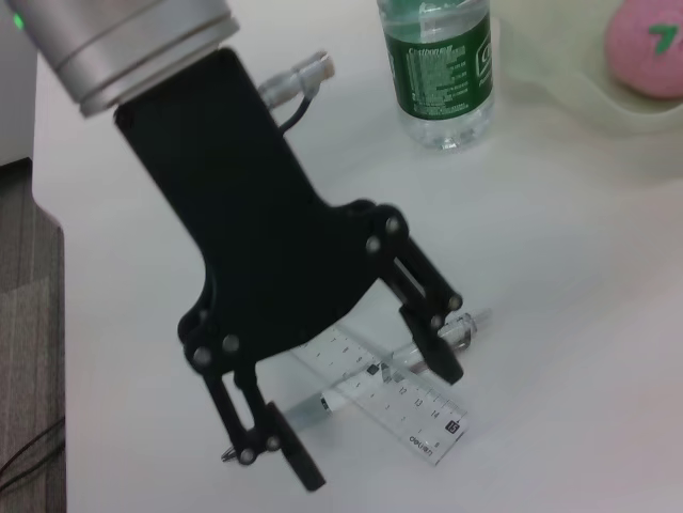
Query: In terms of distance from the camera, does the spot at 342,80 exceed the spot at 121,328? Return a boolean.
Result: True
Query: What's nearer the camera in this picture, the spot at 58,364 or the spot at 108,378?
Result: the spot at 108,378
Query: How far is the spot at 121,328 to the spot at 108,378? Answer in inches.
Result: Looks like 1.2in.
Query: Depth reading at the spot at 290,192? Answer in inches.
Result: It's 7.5in away.
Query: Does the spot at 592,463 fall at a range of less than 5in from the camera? Return a boolean.
Result: False
Query: So how far away from us is the spot at 530,280 in this picture? Answer in inches.
Result: Close to 13.4in.
